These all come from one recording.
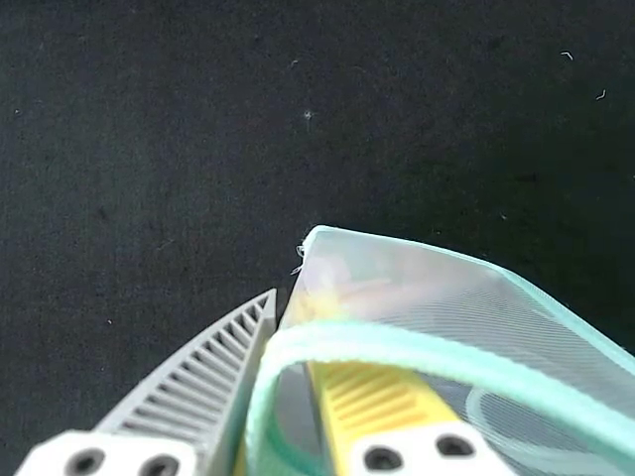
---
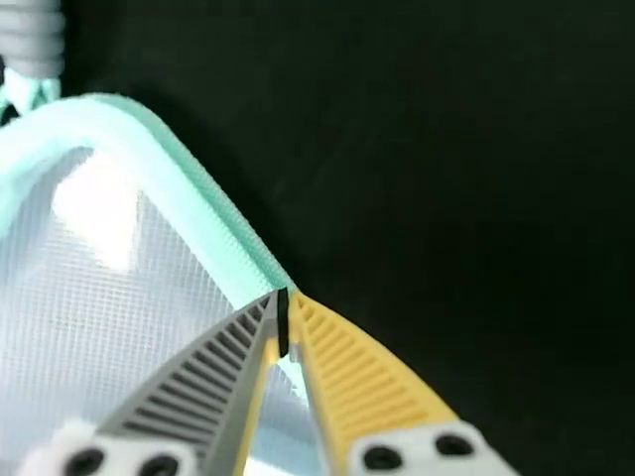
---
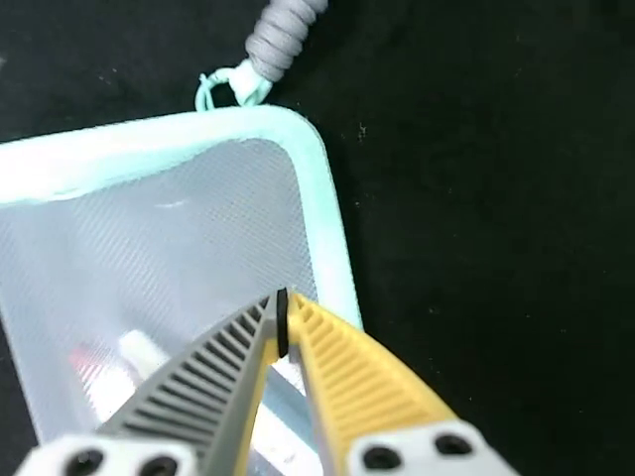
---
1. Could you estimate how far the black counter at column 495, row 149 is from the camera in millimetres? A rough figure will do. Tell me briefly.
Around 170 millimetres.
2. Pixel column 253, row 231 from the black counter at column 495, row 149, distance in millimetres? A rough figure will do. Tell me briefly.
About 96 millimetres, straight-line.
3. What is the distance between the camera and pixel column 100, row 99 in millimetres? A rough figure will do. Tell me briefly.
173 millimetres from the camera.
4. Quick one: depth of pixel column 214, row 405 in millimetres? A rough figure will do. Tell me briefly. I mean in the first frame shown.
90 millimetres.
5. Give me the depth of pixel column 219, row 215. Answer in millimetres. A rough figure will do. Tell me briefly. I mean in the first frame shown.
255 millimetres.
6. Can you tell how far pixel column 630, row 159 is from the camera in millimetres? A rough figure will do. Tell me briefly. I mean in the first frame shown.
253 millimetres, roughly.
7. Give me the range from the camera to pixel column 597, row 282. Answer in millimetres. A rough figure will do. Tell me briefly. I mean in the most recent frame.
About 175 millimetres from the camera.
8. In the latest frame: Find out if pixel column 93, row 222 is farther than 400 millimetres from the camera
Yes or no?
No
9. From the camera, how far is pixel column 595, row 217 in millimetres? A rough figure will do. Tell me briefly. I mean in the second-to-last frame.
Around 124 millimetres.
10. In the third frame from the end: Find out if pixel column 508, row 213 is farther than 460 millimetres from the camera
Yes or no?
No
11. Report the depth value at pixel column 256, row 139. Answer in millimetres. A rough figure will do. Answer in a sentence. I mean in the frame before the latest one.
Pixel column 256, row 139 sits about 127 millimetres away.
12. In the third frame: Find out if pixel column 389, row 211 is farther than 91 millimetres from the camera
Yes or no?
Yes
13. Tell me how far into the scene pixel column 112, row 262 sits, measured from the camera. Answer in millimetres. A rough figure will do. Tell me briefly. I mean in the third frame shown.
Approximately 179 millimetres.
